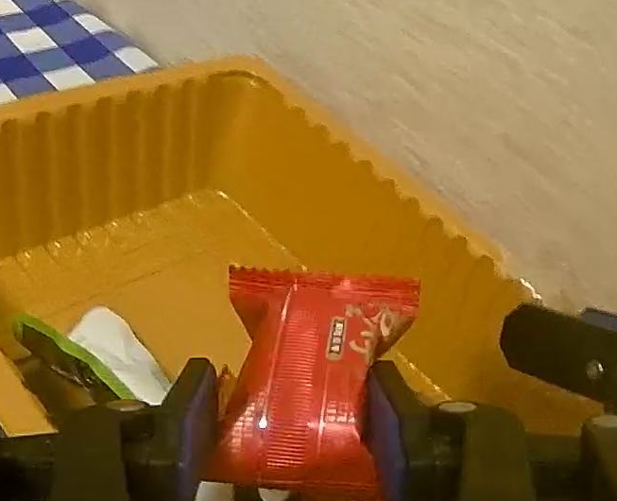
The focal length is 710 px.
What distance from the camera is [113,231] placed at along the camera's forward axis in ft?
1.083

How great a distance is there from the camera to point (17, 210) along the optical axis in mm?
289

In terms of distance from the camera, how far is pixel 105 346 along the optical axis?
253 mm

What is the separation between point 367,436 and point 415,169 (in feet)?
0.807

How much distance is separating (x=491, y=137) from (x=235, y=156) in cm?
13.1

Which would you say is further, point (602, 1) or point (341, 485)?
point (602, 1)

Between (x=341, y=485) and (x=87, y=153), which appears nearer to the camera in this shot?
(x=341, y=485)

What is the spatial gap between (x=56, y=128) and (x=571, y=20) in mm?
230

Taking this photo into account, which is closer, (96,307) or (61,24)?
(96,307)

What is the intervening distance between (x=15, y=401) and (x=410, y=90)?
0.818 feet

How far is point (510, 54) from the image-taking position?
12.17 inches

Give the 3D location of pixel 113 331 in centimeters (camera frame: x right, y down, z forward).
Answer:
(-7.4, 3.1, 26.3)

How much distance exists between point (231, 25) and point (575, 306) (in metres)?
0.256

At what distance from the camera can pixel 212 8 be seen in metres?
0.415

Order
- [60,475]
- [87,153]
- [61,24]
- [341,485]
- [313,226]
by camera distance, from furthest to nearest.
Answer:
[61,24], [313,226], [87,153], [341,485], [60,475]

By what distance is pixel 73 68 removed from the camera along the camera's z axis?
42.4cm

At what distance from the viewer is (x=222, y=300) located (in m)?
0.321

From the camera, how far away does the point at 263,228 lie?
36.3 cm

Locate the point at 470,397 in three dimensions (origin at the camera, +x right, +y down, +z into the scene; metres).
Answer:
(0.073, 0.067, 0.309)

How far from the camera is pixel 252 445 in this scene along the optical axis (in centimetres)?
14.2

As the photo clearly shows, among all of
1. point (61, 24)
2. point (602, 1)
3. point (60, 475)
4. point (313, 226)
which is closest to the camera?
point (60, 475)

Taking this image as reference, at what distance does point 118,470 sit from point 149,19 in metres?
0.423

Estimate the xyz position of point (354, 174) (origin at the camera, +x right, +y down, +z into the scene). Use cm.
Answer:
(2.2, -3.6, 32.9)
